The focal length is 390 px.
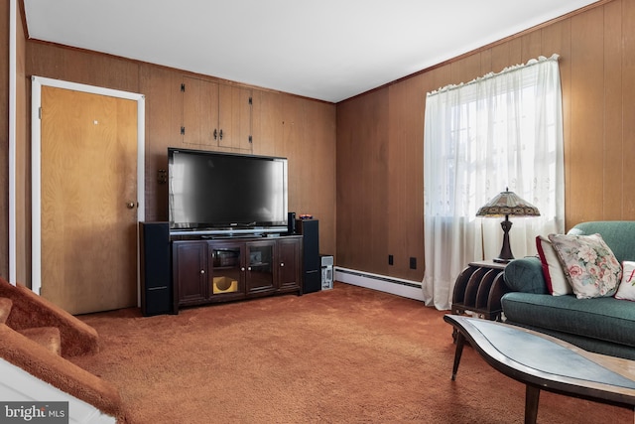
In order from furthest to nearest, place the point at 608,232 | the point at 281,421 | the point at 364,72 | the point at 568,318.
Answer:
1. the point at 364,72
2. the point at 608,232
3. the point at 568,318
4. the point at 281,421

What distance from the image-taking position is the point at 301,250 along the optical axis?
173 inches

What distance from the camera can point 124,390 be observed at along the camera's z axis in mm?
2004

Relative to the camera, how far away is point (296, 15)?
296 centimetres

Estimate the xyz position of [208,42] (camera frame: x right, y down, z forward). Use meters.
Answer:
(-0.96, -1.50, 3.43)

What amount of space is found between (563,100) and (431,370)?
2276 millimetres

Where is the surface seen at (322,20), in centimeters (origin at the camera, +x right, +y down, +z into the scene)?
(4, -150, 304)

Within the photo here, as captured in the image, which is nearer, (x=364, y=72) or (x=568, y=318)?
(x=568, y=318)

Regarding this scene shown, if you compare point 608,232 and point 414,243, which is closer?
point 608,232

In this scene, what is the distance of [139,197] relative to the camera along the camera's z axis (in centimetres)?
380

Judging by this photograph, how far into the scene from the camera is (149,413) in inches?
69.9

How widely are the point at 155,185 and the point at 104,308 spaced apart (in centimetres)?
127

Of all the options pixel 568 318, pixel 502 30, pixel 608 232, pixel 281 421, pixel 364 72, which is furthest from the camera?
pixel 364 72

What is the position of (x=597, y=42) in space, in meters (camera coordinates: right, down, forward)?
(2.02, -1.22, 2.79)

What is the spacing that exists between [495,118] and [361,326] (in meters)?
2.13

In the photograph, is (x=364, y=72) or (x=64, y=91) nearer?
(x=64, y=91)

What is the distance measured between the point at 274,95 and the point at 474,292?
328cm

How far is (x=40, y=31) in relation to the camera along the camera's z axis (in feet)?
10.6

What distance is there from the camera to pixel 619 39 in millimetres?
2682

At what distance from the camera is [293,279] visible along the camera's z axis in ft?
14.2

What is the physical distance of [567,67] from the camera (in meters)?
2.95

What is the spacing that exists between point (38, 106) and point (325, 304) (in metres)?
3.16

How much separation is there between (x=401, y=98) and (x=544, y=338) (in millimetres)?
3180
